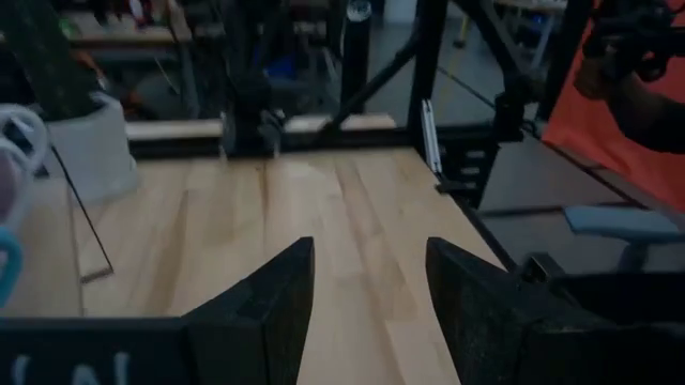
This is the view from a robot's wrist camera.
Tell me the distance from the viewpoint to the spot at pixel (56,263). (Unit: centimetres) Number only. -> 27.3
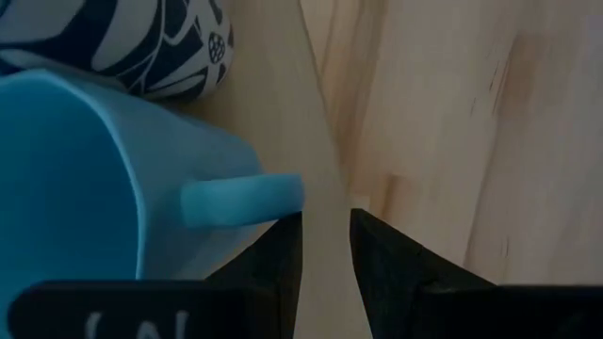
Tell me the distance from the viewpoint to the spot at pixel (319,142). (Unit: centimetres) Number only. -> 16.0
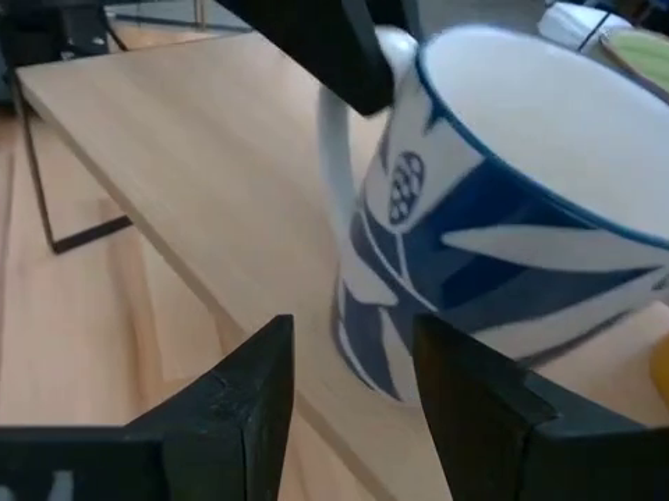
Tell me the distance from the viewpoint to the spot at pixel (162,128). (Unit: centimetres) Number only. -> 23.4
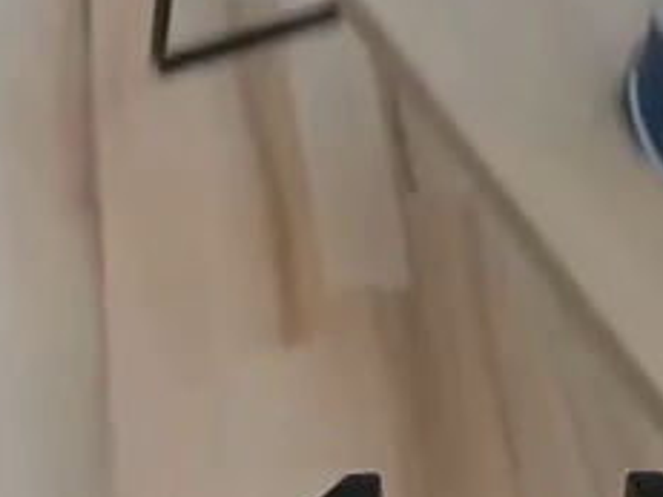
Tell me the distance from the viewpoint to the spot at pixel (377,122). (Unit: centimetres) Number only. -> 47.6
